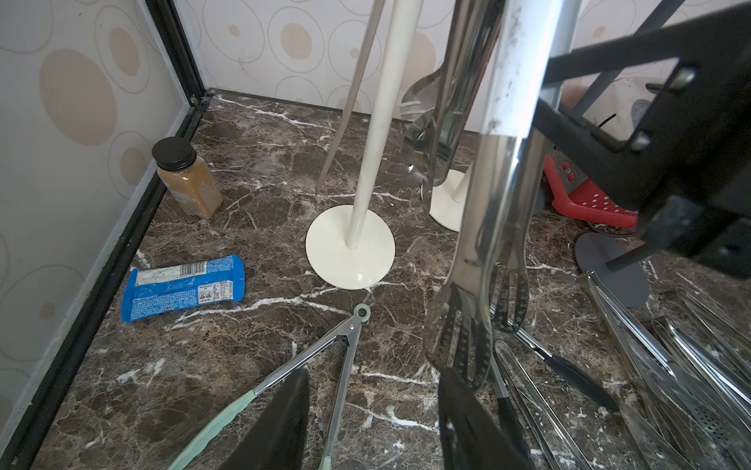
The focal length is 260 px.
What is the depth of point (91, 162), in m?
0.357
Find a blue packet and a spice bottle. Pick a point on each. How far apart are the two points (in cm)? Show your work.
Blue packet: at (186, 286), depth ≈ 32.8 cm
Spice bottle: at (184, 170), depth ≈ 31.9 cm
Difference in the image plane ≈ 13.3 cm
Depth difference = 32.8 − 31.9 = 0.9 cm
Total distance = √(difference in the image plane² + depth difference²) = √(13.3² + 0.9²) = 13.3 cm
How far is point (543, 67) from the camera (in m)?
0.103
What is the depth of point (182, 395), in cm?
28.6
